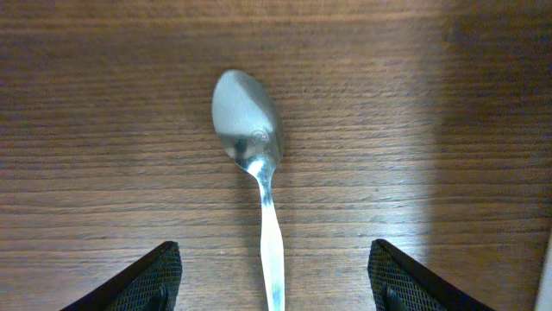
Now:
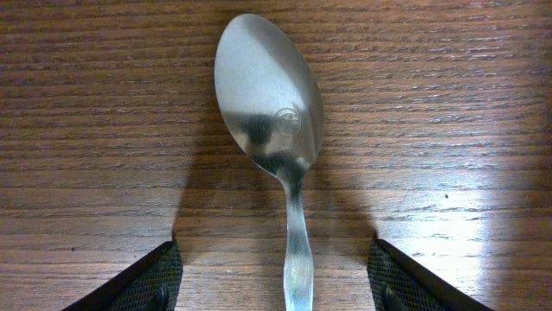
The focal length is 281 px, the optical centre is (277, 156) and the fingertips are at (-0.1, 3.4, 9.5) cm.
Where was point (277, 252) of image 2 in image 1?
[257, 236]
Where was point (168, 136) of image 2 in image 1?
[178, 151]
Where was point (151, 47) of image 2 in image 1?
[168, 91]
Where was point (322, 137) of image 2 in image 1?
[283, 149]
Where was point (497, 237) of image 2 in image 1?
[416, 220]
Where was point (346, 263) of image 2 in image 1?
[309, 244]
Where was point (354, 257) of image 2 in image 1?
[315, 239]
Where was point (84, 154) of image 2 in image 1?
[117, 165]
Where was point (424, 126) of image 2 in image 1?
[356, 141]
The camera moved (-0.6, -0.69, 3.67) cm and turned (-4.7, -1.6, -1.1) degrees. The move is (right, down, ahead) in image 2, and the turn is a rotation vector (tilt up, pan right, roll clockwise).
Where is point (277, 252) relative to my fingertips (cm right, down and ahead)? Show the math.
In image 1: (257, 236)
Lens distortion: small
Without the rotation = (257, 236) rotated by (4.7, 1.6, 1.1) degrees = (264, 211)
Parallax in y = 211 − 252 = -41 px
Pixels from centre = 211 − 156 = 55 px
Depth = (focal length × move down − pixels from centre × move ahead) ÷ parallax = (281 × (-0.69) − 55 × 3.67) ÷ (-41) = (-193.89 − 201.85) ÷ (-41) = -395.74 ÷ (-41) = 9.7 cm
Right of the camera = (x − centre x) × depth ÷ focal length = (277 − 277) × 9.7 ÷ 281 = 0.0 cm
Down from the camera = (y − centre y) × depth ÷ focal length = (252 − 156) × 9.7 ÷ 281 = 3.3 cm
From the fingertips = (right, down, depth) − fingertips = (0.0, 3.3, 9.7) − (-0.1, 3.4, 9.5) = (0.1, -0.1, 0.2) cm
Between the fingers? yes
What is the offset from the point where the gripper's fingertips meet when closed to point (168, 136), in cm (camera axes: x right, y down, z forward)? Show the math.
In image 1: (178, 151)
Lens distortion: small
Without the rotation = (178, 151) rotated by (4.7, 1.6, 1.1) degrees = (187, 126)
Parallax in x = 187 − 168 = 19 px
Pixels from centre = 187 − 277 = -90 px
Depth = (focal length × move right − pixels from centre × move ahead) ÷ parallax = (281 × (-0.6) − (-90) × 3.67) ÷ 19 = (-168.6 − (-330.3)) ÷ 19 = 161.7 ÷ 19 = 8.5 cm
Right of the camera = (x − centre x) × depth ÷ focal length = (168 − 277) × 8.5 ÷ 281 = -3.3 cm
Down from the camera = (y − centre y) × depth ÷ focal length = (136 − 156) × 8.5 ÷ 281 = -0.6 cm
From the fingertips = (right, down, depth) − fingertips = (-3.3, -0.6, 8.5) − (-0.1, 3.4, 9.5) = (-3.2, -4.0, -1.0) cm
Between the fingers? no
